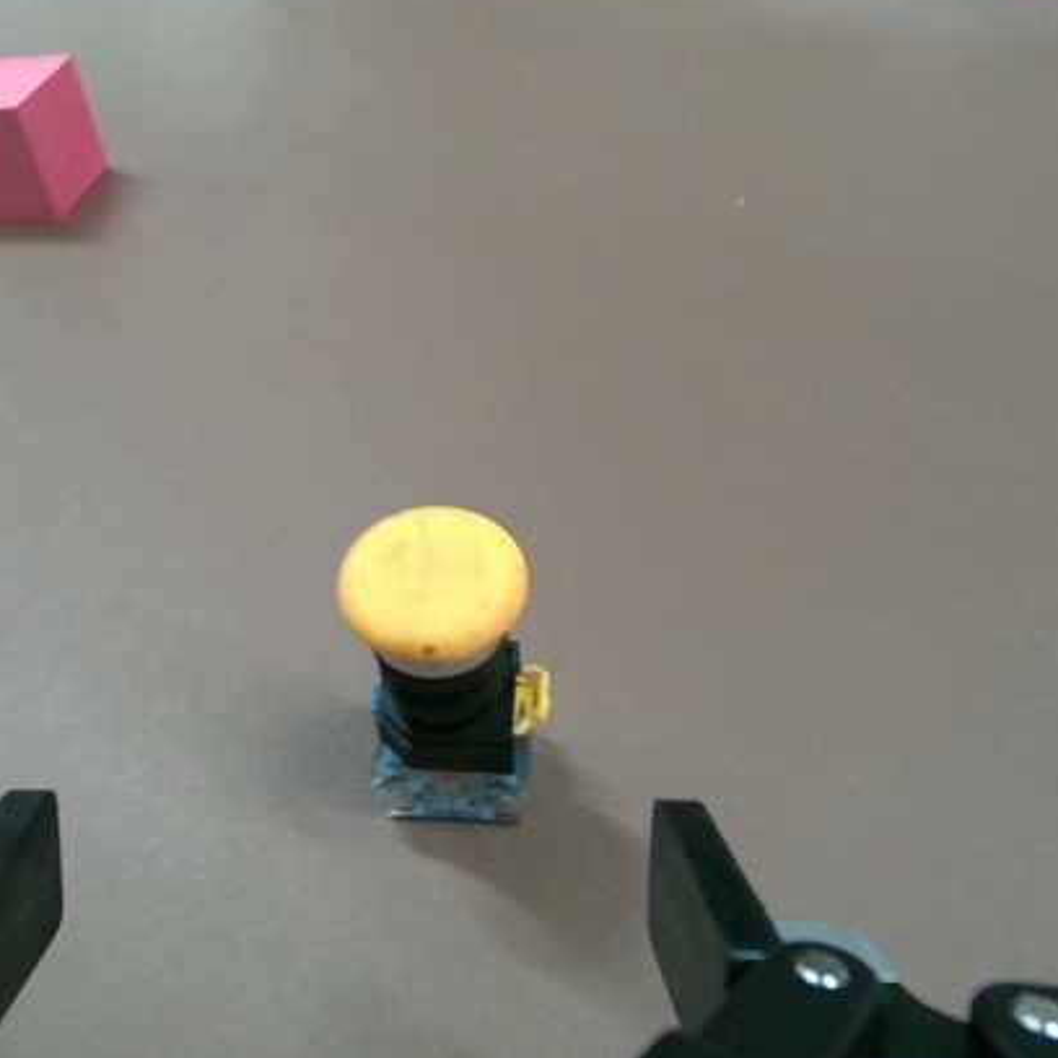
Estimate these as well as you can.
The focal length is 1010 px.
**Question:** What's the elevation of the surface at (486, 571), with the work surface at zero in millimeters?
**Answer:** approximately 82 mm

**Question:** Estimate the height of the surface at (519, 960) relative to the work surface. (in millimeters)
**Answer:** approximately 0 mm

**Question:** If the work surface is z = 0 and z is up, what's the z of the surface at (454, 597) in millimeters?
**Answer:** approximately 82 mm

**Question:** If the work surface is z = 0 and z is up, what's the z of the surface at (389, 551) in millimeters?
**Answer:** approximately 82 mm

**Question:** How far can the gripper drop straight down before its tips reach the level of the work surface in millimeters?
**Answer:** approximately 72 mm

